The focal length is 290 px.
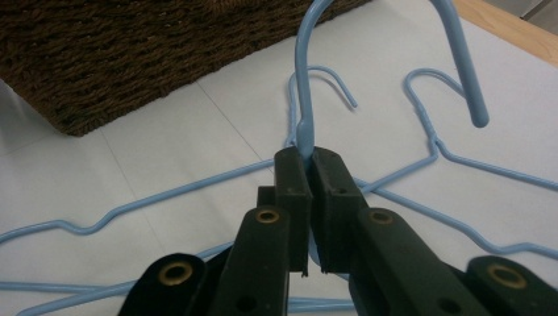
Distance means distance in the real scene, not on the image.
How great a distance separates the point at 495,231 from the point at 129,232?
251 mm

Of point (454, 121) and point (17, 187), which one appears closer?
point (17, 187)

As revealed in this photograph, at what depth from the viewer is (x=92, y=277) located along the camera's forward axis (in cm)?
17.7

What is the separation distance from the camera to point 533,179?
216 mm

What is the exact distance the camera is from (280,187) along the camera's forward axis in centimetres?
8.0

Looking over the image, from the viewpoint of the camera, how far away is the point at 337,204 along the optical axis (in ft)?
0.248

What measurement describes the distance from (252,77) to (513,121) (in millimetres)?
237

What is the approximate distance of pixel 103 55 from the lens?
8.00 inches

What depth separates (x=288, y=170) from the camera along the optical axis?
3.52 inches

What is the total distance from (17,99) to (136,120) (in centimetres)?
11.2

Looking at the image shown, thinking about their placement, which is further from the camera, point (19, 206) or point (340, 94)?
point (340, 94)

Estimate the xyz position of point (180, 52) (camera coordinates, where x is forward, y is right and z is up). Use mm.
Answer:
(241, -82, 89)

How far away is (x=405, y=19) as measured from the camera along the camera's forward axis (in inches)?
12.90

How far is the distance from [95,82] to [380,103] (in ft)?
0.768

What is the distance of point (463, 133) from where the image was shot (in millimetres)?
241

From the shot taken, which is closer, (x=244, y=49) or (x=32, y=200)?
(x=32, y=200)

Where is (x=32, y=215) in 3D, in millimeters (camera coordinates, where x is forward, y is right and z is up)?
(197, -171, -40)

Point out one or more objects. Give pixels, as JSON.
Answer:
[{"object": "blue wire hanger", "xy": [303, 84]}]
